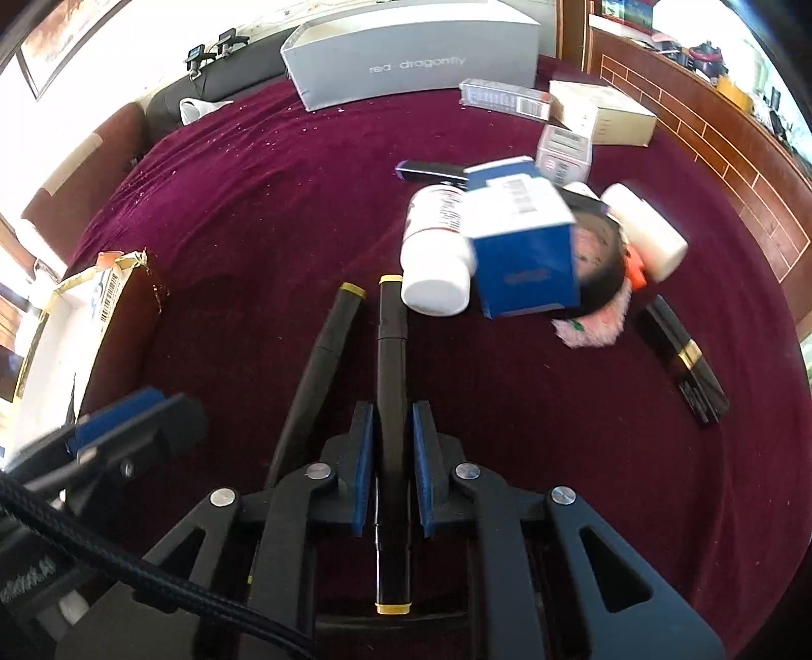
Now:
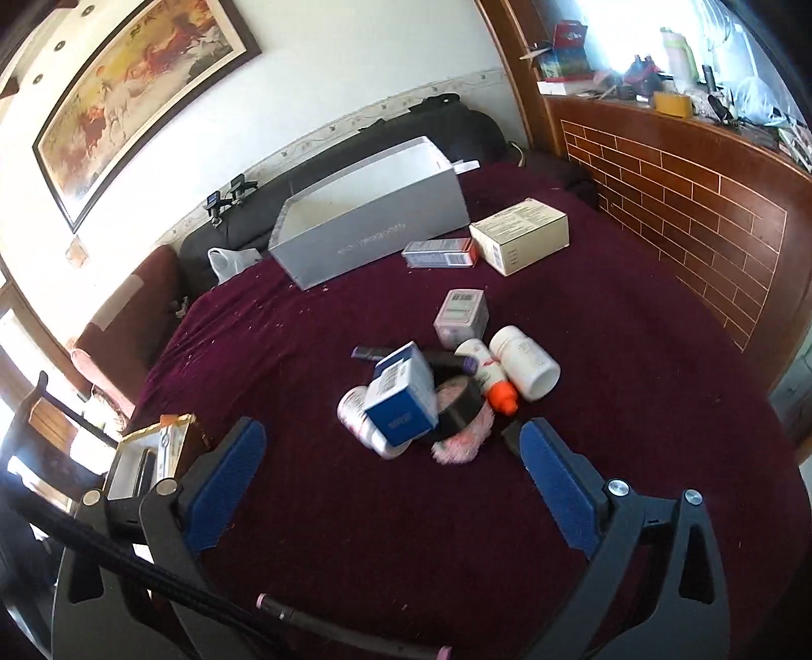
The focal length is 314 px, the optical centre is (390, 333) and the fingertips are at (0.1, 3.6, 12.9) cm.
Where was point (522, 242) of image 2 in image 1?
[617, 116]
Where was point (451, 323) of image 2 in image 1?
[562, 155]
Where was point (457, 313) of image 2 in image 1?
[566, 147]
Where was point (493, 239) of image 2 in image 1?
[588, 100]
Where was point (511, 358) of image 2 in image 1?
[633, 221]
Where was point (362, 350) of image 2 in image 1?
[414, 165]
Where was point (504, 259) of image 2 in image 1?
[594, 124]
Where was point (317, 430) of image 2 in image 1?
[333, 271]
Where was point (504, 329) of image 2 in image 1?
[614, 187]
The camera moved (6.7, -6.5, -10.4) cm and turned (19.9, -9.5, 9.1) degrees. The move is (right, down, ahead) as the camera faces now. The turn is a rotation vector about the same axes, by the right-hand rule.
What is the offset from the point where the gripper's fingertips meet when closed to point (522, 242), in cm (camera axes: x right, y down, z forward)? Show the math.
In image 1: (617, 116)
Lens distortion: too large to triangulate
Estimated depth ≈ 31.1 cm
Right of the camera ≈ 14.4 cm
Down from the camera ≈ -10.0 cm
Offset = (right, down, depth) - fingertips = (14.4, -10.0, 31.1) - (0.1, 3.6, 12.9) = (14.3, -13.6, 18.2) cm
Between the fingers? no
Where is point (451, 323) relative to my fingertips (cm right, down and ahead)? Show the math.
In image 1: (562, 155)
Lens distortion: too large to triangulate
Estimated depth ≈ 27.0 cm
Right of the camera = (x - centre x) · depth / focal length = (451 - 390) · 27.0 / 314 = 5.2 cm
Down from the camera = (y - centre y) · depth / focal length = (323 - 333) · 27.0 / 314 = -0.9 cm
Offset = (right, down, depth) - fingertips = (5.2, -0.9, 27.0) - (0.1, 3.6, 12.9) = (5.1, -4.5, 14.1) cm
Between the fingers? no
